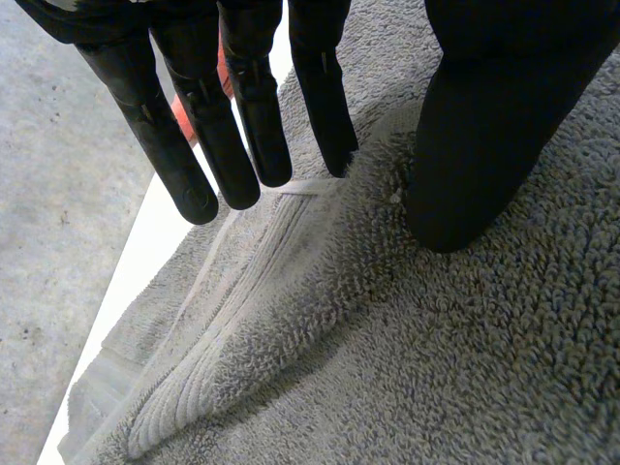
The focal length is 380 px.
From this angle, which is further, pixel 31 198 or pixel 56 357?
pixel 31 198

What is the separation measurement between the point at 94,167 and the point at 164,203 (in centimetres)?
30.2

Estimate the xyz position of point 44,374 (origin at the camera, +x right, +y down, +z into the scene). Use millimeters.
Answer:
(-366, 190, 516)

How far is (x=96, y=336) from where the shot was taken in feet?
1.728

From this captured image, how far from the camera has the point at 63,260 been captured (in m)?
0.613

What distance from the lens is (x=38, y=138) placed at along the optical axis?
0.696m

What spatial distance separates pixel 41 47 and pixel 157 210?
557mm

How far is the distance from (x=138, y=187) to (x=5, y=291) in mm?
324

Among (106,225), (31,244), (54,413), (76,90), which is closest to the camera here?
(54,413)

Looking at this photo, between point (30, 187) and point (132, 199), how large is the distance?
0.173 metres

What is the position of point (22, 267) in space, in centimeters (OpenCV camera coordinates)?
(-43.4, 4.8, 56.7)

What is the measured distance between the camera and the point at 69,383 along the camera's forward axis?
530 mm

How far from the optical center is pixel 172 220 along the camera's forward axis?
1.485 feet

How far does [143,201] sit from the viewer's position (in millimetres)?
770

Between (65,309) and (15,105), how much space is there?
415mm

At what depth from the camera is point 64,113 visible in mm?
765

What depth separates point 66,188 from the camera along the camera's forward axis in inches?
26.87

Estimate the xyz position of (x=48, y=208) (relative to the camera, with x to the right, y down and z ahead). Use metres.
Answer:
(-0.446, -0.046, 0.641)

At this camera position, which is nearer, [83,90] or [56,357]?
[56,357]

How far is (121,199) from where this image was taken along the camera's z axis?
0.751 m

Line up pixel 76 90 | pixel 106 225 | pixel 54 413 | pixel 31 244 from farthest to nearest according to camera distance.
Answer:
1. pixel 76 90
2. pixel 106 225
3. pixel 31 244
4. pixel 54 413

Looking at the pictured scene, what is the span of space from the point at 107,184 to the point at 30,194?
0.450 feet

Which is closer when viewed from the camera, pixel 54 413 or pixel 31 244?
pixel 54 413
